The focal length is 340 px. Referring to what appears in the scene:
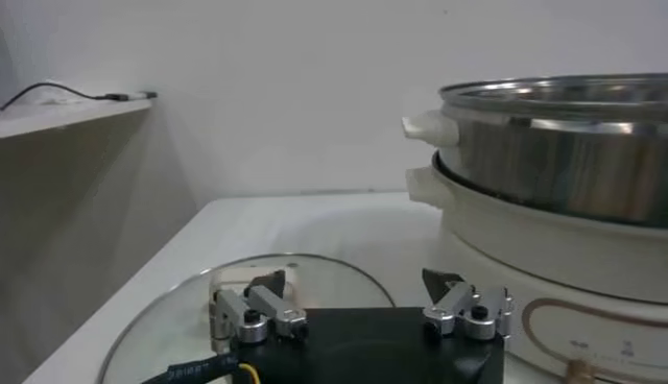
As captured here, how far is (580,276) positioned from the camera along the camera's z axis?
241 millimetres

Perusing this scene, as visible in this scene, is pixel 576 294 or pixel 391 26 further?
pixel 391 26

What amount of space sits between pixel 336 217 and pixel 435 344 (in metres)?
0.456

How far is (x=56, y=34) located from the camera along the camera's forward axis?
0.621m

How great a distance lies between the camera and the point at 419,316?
0.165 meters

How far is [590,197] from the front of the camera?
21.5cm

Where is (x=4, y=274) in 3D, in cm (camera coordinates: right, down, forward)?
(-79.2, 18.9, 81.0)

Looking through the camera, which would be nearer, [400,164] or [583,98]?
[583,98]

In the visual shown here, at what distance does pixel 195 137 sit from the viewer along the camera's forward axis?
680 millimetres

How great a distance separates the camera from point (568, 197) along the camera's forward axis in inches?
8.76

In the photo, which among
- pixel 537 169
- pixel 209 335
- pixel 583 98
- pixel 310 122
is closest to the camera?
pixel 537 169

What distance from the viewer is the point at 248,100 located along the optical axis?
650mm

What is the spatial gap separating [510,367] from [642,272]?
13.0cm

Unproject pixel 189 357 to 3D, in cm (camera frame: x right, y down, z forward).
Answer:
(-14.0, 15.4, 32.3)

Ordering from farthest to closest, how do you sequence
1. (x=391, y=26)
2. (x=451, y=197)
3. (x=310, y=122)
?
1. (x=310, y=122)
2. (x=391, y=26)
3. (x=451, y=197)

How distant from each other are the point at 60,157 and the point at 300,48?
545 millimetres

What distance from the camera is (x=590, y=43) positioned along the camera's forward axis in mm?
585

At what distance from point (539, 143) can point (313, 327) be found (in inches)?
7.28

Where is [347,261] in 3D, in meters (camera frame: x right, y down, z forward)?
(0.013, 0.089, 0.465)

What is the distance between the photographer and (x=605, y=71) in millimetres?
599

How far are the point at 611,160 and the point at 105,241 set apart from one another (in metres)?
0.900

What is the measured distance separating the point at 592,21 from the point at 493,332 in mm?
660

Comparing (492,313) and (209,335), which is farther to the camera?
(209,335)
